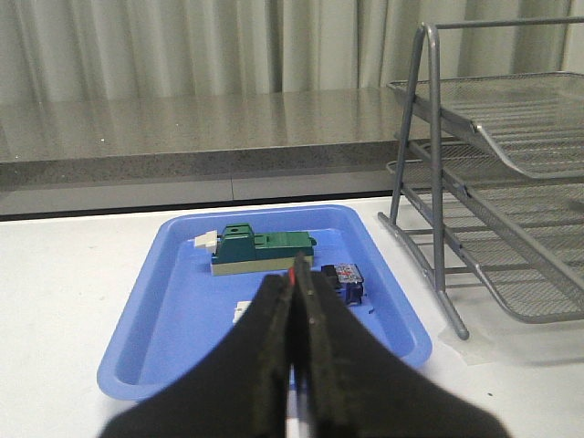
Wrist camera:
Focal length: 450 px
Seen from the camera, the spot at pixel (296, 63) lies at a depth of 1314 mm.
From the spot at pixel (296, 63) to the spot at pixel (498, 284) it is 995 mm.
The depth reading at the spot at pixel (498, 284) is 471 mm.
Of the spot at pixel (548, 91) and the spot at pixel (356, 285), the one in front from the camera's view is the spot at pixel (356, 285).
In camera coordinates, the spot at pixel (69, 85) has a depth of 1278 mm.
